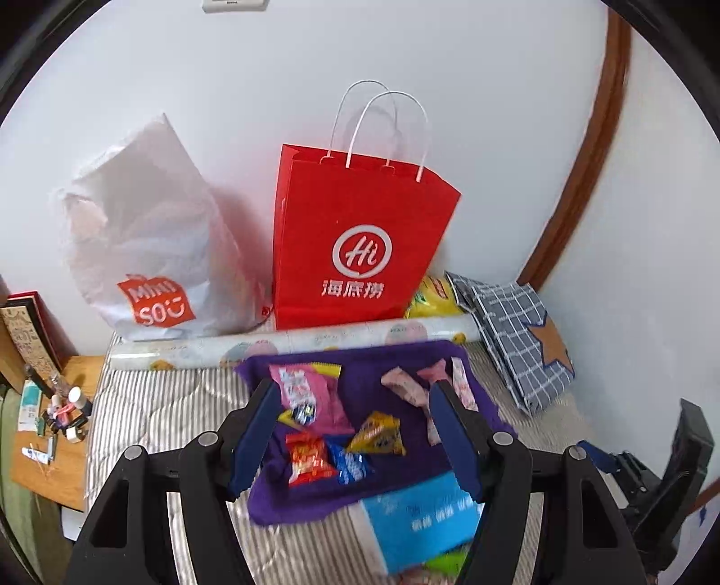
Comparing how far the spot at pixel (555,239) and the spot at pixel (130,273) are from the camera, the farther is the spot at pixel (555,239).
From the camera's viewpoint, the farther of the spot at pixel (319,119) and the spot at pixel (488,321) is the spot at pixel (488,321).
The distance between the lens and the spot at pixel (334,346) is 39.5 centimetres.
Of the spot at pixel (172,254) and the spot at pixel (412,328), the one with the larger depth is the spot at pixel (412,328).
